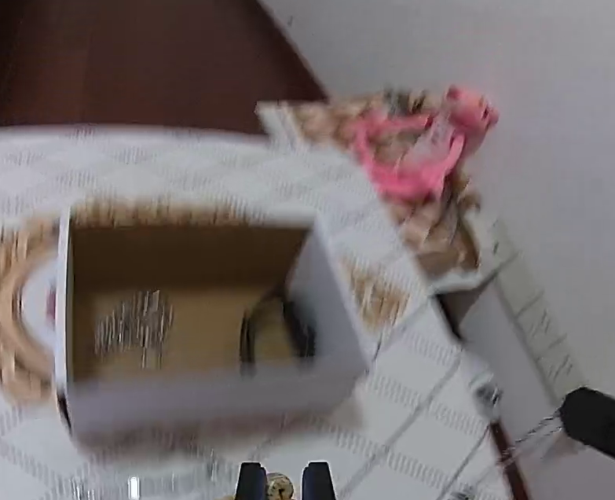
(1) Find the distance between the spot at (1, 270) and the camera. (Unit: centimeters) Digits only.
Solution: 31.2
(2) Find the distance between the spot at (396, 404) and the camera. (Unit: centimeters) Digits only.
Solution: 35.4
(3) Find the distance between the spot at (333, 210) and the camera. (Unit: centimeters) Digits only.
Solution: 48.9
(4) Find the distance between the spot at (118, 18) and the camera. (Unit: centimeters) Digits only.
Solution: 171.5
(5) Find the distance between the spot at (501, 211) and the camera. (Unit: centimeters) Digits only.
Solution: 88.9
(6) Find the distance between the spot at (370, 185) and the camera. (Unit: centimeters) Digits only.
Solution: 54.5
